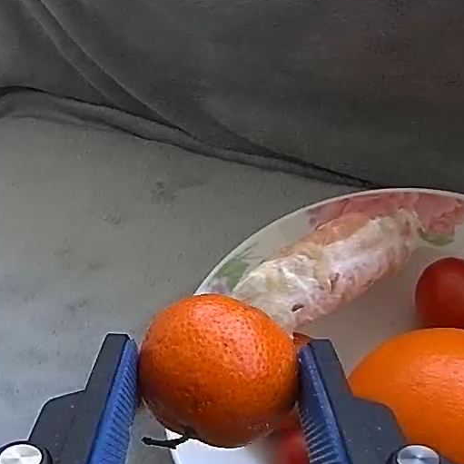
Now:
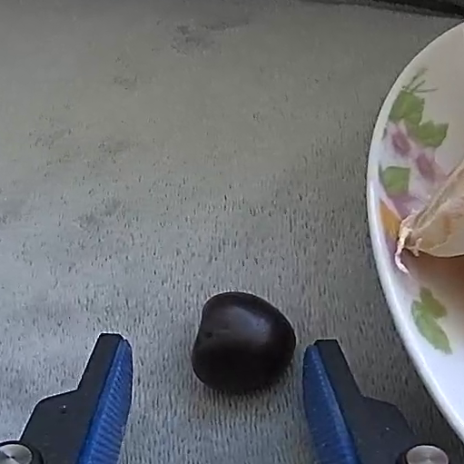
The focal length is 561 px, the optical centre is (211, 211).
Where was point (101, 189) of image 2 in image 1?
[80, 290]
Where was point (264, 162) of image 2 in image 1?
[172, 287]
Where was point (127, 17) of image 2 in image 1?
[131, 168]
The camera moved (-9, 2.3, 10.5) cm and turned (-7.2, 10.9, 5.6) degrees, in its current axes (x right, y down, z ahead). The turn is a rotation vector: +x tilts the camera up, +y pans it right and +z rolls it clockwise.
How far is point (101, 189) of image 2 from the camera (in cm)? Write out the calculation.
In image 1: (80, 290)
Lens distortion: small
Corrected for the turn = (80, 290) rotated by (7.2, -10.9, -5.6) degrees = (-31, 240)
Disparity in x = -31 − 101 = -132 px
Pixels from centre = -31 − 211 = -242 px
Depth = (focal length × move right − pixels from centre × move ahead) ÷ disparity = (561 × (-9) − (-242) × 10.5) ÷ (-132) = (-5049 − (-2541)) ÷ (-132) = -2508 ÷ (-132) = 19.0 cm
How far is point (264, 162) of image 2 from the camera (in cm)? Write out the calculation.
In image 1: (172, 287)
Lens distortion: small
Corrected for the turn = (172, 287) rotated by (7.2, -10.9, -5.6) degrees = (67, 226)
Disparity in x = 67 − 264 = -197 px
Pixels from centre = 67 − 211 = -144 px
Depth = (focal length × move right − pixels from centre × move ahead) ÷ disparity = (561 × (-9) − (-144) × 10.5) ÷ (-197) = (-5049 − (-1512)) ÷ (-197) = -3537 ÷ (-197) = 18.0 cm
